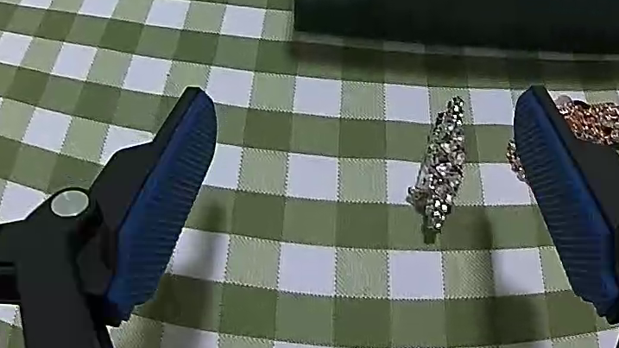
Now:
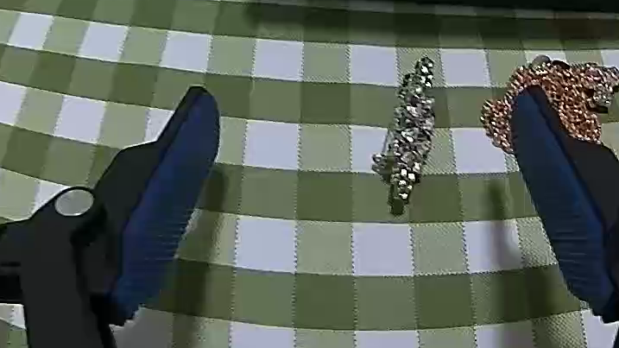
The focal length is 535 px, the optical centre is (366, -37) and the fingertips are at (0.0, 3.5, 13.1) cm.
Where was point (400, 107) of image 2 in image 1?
[434, 144]
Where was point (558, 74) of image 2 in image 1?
[579, 113]
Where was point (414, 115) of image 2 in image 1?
[447, 151]
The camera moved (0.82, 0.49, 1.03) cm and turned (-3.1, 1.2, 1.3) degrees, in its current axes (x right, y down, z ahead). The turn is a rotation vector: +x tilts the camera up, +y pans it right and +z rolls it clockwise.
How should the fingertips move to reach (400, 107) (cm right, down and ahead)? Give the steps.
Match in image 1: (434, 144)
Lens distortion: too large to triangulate
Depth ~ 14.4 cm
Right of the camera = (x - centre x) * depth / focal length = (400 - 366) * 14.4 / 535 = 0.9 cm
Down from the camera = (y - centre y) * depth / focal length = (107 - (-37)) * 14.4 / 535 = 3.9 cm
From the fingertips = (right, down, depth) - fingertips = (0.9, 3.9, 14.4) - (0.0, 3.5, 13.1) = (0.9, 0.4, 1.3) cm
Between the fingers? maybe
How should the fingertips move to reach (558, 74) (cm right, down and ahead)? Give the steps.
Match in image 1: (579, 113)
Lens distortion: too large to triangulate
Depth ~ 15.8 cm
Right of the camera ~ 6.1 cm
Down from the camera ~ 3.5 cm
From the fingertips = (right, down, depth) - fingertips = (6.1, 3.5, 15.8) - (0.0, 3.5, 13.1) = (6.1, 0.0, 2.7) cm
Between the fingers? no
